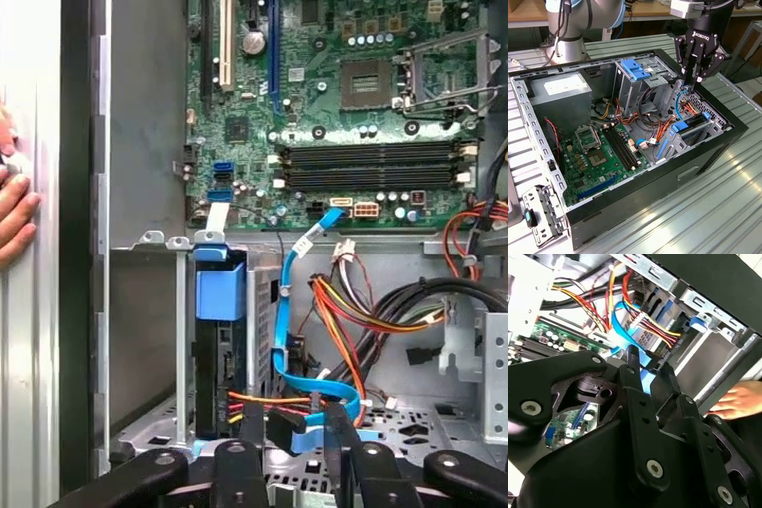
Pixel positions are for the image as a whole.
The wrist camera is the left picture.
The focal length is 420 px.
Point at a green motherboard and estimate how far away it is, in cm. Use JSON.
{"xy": [353, 106], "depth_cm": 34.0}
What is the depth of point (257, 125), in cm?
36.0
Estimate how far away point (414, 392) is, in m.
0.348
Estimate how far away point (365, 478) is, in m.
0.097
